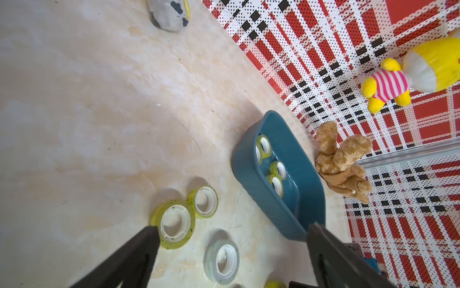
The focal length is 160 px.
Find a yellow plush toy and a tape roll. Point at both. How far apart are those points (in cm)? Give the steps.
Yellow plush toy: at (392, 81), depth ≈ 40.8 cm
Tape roll: at (176, 231), depth ≈ 19.2 cm
Offset in the image plane ≈ 53.1 cm
Depth offset = 40.8 − 19.2 = 21.6 cm
Straight-line distance = √(offset in the image plane² + depth offset²) = √(53.1² + 21.6²) = 57.3 cm
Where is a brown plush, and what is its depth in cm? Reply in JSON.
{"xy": [342, 173], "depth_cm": 53.3}
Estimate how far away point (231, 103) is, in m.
0.351
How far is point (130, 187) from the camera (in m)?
0.174
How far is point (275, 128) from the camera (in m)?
0.361
